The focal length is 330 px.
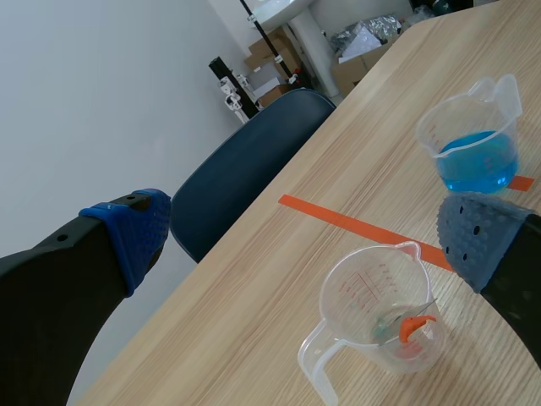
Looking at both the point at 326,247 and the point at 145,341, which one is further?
the point at 145,341

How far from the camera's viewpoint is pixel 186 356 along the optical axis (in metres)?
0.461

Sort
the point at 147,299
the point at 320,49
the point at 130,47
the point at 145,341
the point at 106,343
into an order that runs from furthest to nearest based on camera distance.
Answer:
the point at 320,49 → the point at 130,47 → the point at 147,299 → the point at 106,343 → the point at 145,341

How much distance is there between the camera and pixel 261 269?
49.3 centimetres

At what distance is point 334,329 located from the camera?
0.272m

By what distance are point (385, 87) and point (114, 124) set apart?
3.323ft

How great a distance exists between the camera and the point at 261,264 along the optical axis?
0.501 metres

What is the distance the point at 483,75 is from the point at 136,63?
1393mm

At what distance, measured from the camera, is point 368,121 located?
599 mm

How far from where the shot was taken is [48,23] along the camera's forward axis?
1.143m

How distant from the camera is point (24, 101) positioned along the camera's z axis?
0.982 meters

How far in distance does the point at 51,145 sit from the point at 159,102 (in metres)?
0.584

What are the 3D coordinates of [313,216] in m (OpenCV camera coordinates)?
(0.061, 0.011, 0.508)

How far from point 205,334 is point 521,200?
41.8 cm

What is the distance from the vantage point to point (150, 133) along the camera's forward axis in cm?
138.2

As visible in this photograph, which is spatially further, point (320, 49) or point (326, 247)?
point (320, 49)

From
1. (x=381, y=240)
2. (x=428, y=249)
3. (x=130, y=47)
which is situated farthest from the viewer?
(x=130, y=47)

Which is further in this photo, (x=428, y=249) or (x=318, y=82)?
(x=318, y=82)

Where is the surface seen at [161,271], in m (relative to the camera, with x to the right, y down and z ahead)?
(-0.400, 0.223, 1.191)

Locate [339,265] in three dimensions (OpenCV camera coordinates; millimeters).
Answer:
(61, 52, 306)

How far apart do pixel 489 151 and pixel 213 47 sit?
6.949 feet

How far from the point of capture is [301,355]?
274 mm

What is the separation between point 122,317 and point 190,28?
1.687 m
